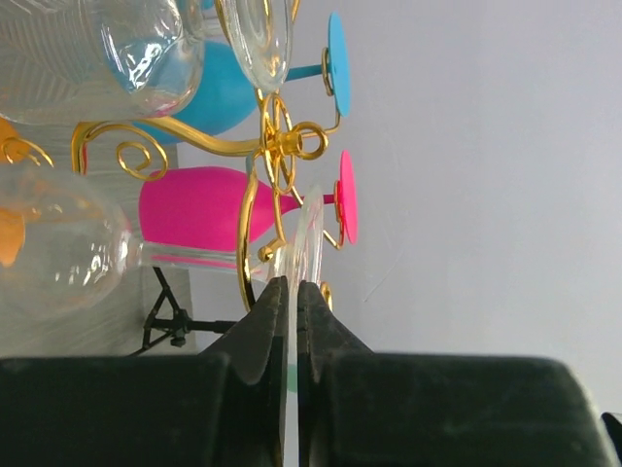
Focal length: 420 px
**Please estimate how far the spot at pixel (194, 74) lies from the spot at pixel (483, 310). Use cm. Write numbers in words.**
Sixty-four centimetres.

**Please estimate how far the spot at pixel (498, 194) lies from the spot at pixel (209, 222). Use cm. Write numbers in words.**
Forty-nine centimetres.

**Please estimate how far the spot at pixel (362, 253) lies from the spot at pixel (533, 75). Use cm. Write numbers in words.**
Thirty-seven centimetres.

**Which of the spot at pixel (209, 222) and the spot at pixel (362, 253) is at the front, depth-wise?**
The spot at pixel (209, 222).

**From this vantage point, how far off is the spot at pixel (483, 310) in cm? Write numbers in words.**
Sixty-eight centimetres.

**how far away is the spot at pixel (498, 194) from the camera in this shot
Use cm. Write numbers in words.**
Sixty-five centimetres.

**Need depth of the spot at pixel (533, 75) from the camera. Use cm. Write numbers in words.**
Sixty-two centimetres.

